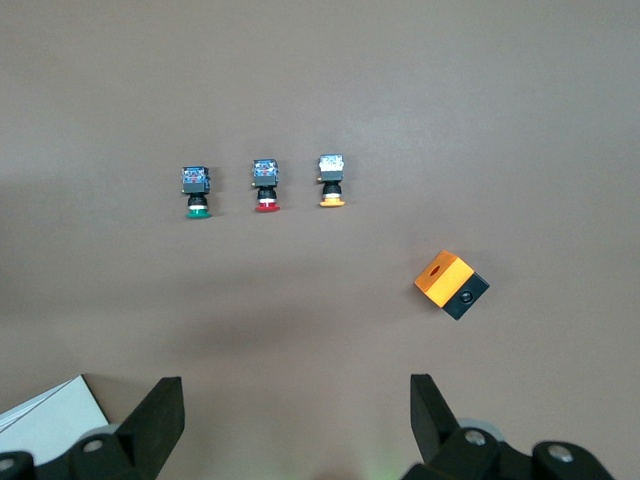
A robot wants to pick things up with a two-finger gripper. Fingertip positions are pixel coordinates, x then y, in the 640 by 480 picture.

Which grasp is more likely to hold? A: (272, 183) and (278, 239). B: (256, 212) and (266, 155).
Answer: B

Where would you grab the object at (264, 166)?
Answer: [[250, 186], [284, 186]]

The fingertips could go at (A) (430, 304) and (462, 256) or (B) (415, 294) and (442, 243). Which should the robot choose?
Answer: A

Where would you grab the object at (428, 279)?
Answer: [[431, 304], [469, 262]]

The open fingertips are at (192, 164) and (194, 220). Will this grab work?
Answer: Yes

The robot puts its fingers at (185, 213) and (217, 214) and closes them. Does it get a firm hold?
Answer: Yes

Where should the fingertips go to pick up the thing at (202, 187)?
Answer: [[178, 191], [221, 192]]

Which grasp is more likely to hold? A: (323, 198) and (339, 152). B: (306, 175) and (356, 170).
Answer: B

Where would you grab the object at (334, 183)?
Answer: [[314, 180], [348, 180]]

